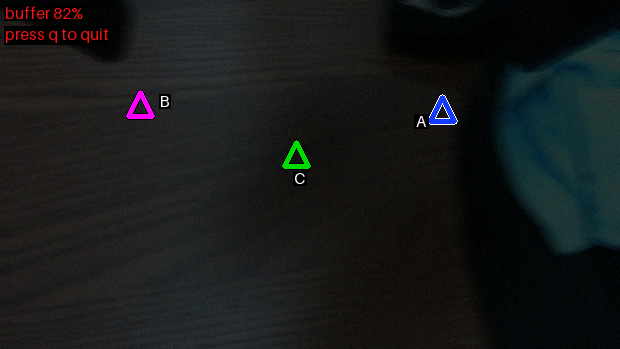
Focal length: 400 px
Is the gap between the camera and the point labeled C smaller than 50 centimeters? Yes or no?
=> Yes
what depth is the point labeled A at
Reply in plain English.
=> Maybe 27.2 centimeters.
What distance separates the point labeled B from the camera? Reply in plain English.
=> 26.3 centimeters, roughly.
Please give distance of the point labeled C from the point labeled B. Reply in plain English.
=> About 10.6 centimeters apart.
